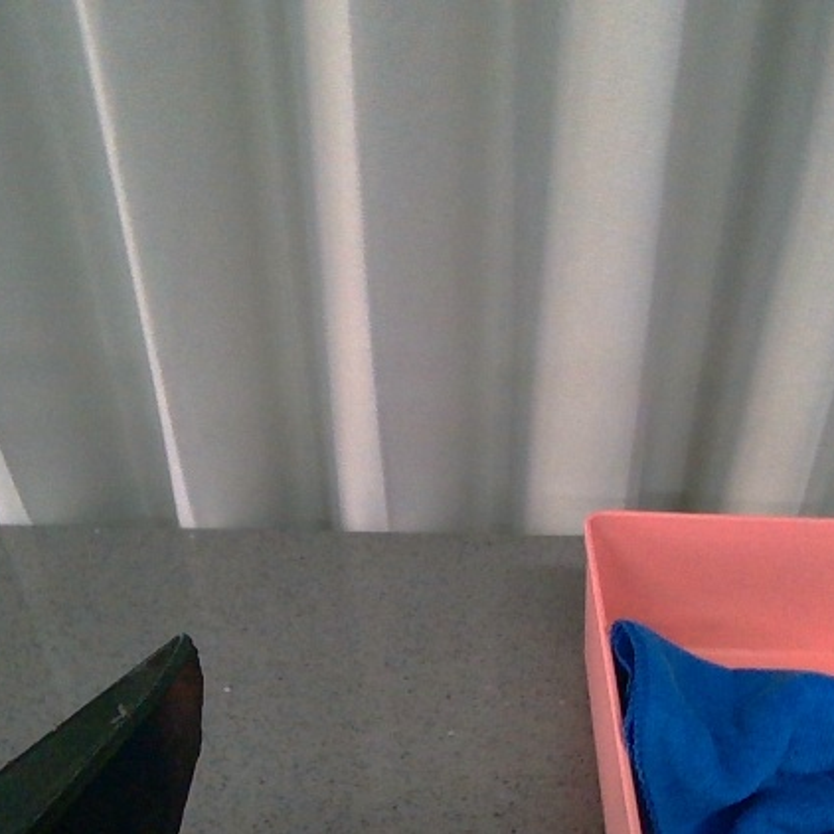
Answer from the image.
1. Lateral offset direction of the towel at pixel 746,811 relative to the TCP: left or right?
Right
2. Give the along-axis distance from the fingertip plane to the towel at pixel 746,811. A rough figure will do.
About 16 centimetres
